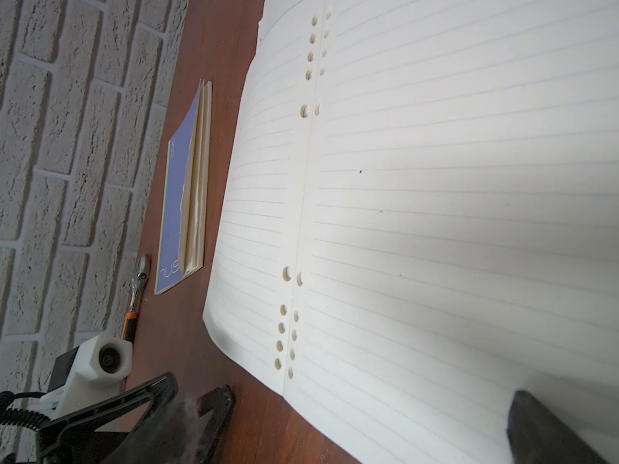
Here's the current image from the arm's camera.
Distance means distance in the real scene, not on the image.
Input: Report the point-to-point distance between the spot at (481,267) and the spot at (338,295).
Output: About 2.9 inches, straight-line.
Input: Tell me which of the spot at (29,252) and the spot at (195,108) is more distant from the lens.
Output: The spot at (29,252) is more distant.
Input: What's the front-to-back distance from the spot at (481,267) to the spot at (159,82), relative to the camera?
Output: Close to 21.6 inches.
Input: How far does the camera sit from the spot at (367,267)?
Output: 5.6 inches, roughly.
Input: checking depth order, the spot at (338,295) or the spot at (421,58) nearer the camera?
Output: I'd say the spot at (421,58).
